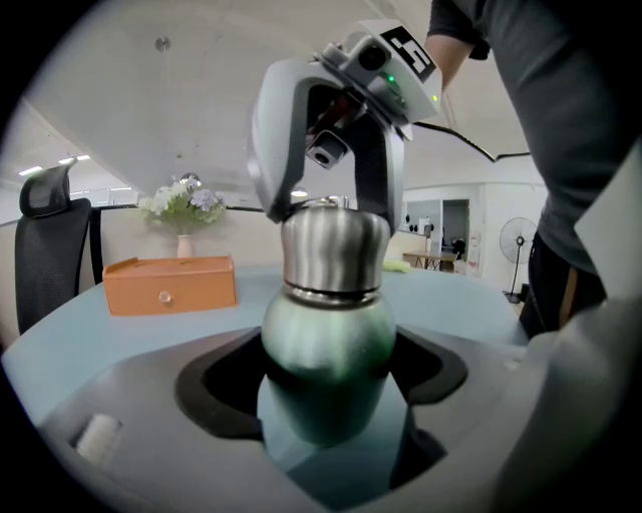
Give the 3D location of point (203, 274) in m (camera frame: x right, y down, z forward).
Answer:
(-0.202, 0.032, 0.216)

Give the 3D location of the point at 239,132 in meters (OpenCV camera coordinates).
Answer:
(-1.838, -2.707, 2.534)

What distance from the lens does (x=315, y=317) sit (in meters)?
0.069

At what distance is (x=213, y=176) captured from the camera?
12.730 feet

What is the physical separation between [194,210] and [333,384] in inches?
23.10

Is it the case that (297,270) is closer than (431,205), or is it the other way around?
(297,270)

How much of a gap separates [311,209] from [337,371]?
82 millimetres

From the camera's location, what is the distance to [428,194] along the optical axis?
12.401 ft

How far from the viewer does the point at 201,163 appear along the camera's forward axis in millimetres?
3147

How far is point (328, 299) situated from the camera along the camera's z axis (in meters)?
0.071

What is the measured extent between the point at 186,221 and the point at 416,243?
2503mm

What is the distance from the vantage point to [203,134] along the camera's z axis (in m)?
2.261

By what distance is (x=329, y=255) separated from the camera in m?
0.069

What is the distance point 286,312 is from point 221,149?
15.112ft

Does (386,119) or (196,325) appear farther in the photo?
(196,325)

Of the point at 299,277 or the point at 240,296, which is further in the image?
the point at 240,296

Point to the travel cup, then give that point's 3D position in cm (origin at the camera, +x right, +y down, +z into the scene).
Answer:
[326, 332], at (0.2, 3.6, 6.6)

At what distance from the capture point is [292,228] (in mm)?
77
